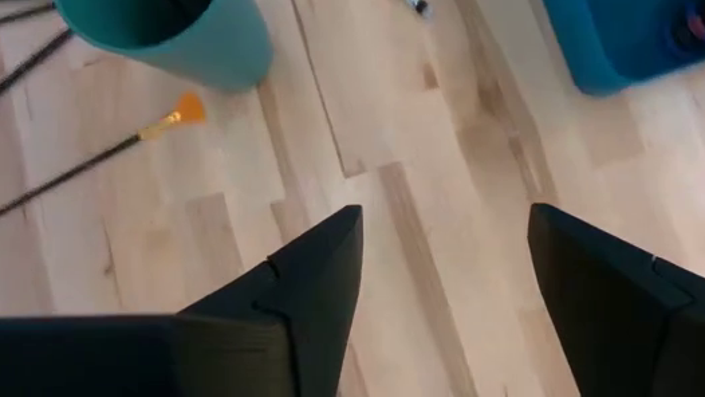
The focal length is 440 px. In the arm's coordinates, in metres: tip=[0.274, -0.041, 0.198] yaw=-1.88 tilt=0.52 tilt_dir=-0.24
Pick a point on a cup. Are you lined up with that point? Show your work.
Cup: at (204, 42)
Going straight down, the gripper lands at: (440, 225)
Gap right in the image ≈ -0.121 m
Gap up in the image ≈ 0.090 m
Image right, in the arm's axes = (cos(yaw), sin(yaw)) = (cos(-1.88), sin(-1.88)) = (-0.304, -0.953)
Image up, in the arm's axes = (-sin(yaw), cos(yaw)) = (0.953, -0.304)
Move = gap right · image right + gap up · image up = -0.121 · (-0.304, -0.953) + 0.090 · (0.953, -0.304) = (0.123, 0.088) m
Goal = tip + move = (0.274, -0.041) + (0.123, 0.088) = (0.397, 0.047) m
Distance to move = √(0.123² + 0.088²) = 0.151 m
Lined up (within 0.02 m)? 0.151 ≥ 0.02, so no
